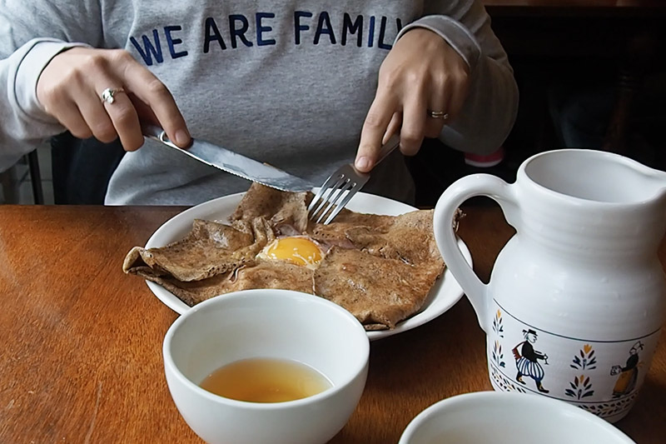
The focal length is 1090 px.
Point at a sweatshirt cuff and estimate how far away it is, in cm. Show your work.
Pixel: (450, 36)
Edges: (418, 19), (480, 52)
Size in pixels = √((480 - 418)² + (52 - 19)²) = 70 px
Physical size ≈ 6.6 cm
Depth = focal length × physical size / size in pixels = 1090 × 6.6 / 70 = 102.8 cm
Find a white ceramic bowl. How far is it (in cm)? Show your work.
Pixel: (267, 340)
Edges: (164, 365), (367, 365)
Size in pixels = 367 - 164 = 203 px
Physical size ≈ 12.9 cm
Depth = focal length × physical size / size in pixels = 1090 × 12.9 / 203 = 69.3 cm
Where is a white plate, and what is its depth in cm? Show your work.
Pixel: (358, 202)
Edges: (158, 230), (453, 277)
Size in pixels = √((453 - 158)² + (277 - 230)²) = 299 px
Physical size ≈ 24.3 cm
Depth = focal length × physical size / size in pixels = 1090 × 24.3 / 299 = 88.6 cm
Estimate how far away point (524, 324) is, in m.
0.681
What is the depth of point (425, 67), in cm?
96.5
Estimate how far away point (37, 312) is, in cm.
80.7
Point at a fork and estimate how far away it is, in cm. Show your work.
Pixel: (343, 187)
Edges: (309, 218), (399, 135)
Size in pixels = √((399 - 309)² + (218 - 135)²) = 122 px
Physical size ≈ 10.3 cm
Depth = focal length × physical size / size in pixels = 1090 × 10.3 / 122 = 92.0 cm
